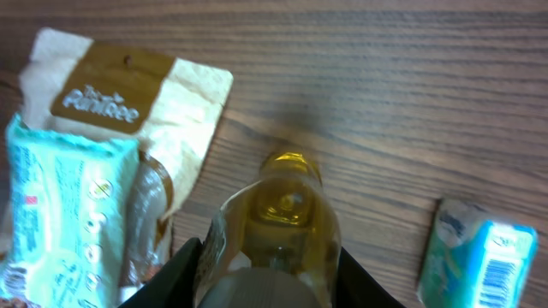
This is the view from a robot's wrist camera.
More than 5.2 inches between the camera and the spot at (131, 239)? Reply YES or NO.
YES

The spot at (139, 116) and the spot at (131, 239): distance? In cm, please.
8.2

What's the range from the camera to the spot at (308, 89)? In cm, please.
19.4

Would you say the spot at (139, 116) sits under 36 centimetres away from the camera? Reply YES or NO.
YES

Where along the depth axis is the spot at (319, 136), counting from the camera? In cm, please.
19.6

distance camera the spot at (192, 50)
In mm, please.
202

